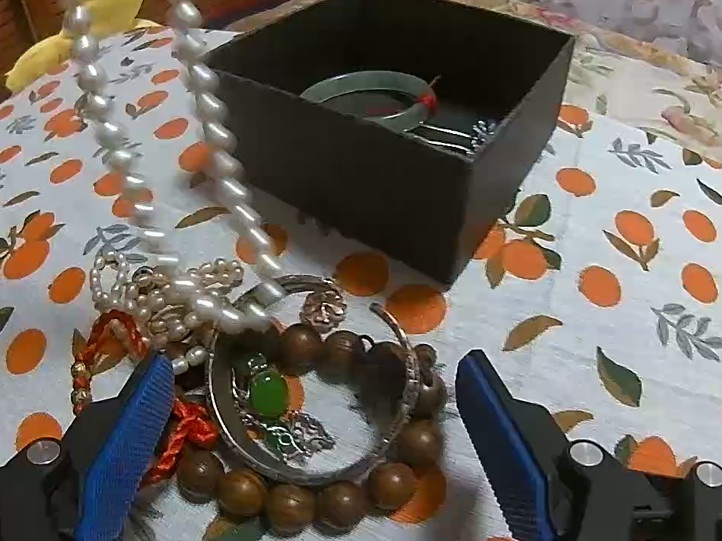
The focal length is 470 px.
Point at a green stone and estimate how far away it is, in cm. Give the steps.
Position in the image: (268, 386)
Edge pixels: (268, 368), (268, 418)
Span in the image = 418 − 368 = 50 px
True span ≈ 1.5 cm
Depth = focal length × true span / span in the image = 470 × 1.5 / 50 = 14.1 cm
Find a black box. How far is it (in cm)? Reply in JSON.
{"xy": [424, 204], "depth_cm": 14.4}
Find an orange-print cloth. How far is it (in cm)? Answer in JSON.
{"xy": [649, 294], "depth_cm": 14.9}
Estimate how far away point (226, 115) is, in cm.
18.8
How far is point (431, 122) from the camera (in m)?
0.23
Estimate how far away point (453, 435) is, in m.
0.13
